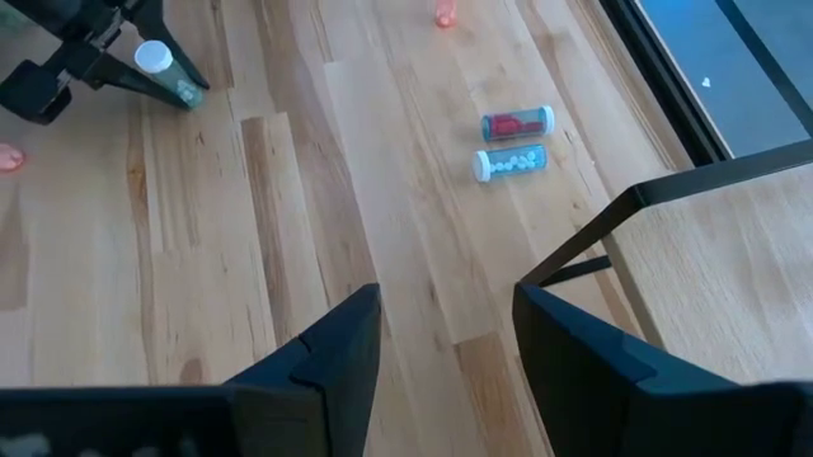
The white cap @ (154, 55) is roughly 1.1 in across.
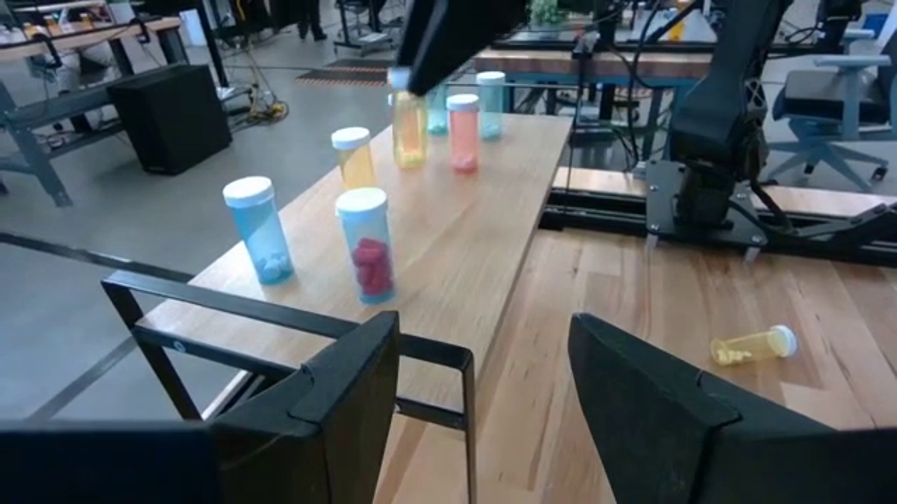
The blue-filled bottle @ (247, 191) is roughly 0.9 in across.
